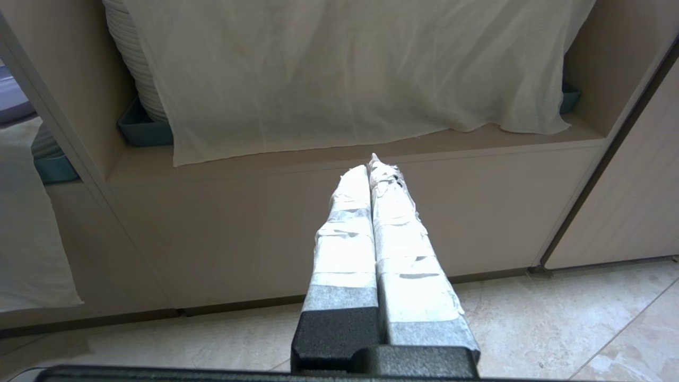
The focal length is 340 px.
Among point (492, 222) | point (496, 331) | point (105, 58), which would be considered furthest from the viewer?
point (496, 331)

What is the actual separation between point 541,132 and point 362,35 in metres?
0.342

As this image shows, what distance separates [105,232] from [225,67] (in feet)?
1.110

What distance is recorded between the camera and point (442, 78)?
54.4 centimetres

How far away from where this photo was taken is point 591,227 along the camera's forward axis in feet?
2.301

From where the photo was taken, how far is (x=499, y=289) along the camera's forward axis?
789 millimetres

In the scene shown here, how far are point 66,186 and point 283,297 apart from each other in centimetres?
44.9

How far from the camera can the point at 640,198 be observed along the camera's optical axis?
0.665 m

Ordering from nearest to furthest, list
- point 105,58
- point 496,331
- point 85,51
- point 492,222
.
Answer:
point 85,51 → point 105,58 → point 492,222 → point 496,331

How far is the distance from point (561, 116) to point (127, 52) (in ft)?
2.369

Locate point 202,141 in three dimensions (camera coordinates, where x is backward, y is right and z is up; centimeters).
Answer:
(-53.8, -21.9, 8.2)

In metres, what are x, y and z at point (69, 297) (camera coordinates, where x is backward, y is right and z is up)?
(-0.583, -0.468, -0.178)

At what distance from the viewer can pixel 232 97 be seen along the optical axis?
52.2 centimetres

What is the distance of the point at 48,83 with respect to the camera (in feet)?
1.335

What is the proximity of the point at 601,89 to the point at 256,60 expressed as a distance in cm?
56.0

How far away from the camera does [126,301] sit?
2.256 ft

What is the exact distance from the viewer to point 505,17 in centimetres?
50.2

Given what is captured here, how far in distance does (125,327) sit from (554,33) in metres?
0.989

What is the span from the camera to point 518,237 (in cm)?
70.7

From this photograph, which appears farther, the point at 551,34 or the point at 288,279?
the point at 288,279

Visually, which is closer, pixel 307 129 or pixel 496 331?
pixel 307 129

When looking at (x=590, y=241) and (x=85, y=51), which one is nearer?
(x=85, y=51)

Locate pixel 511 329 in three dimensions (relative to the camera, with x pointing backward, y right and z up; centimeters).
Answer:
(-72.8, 36.6, -29.0)
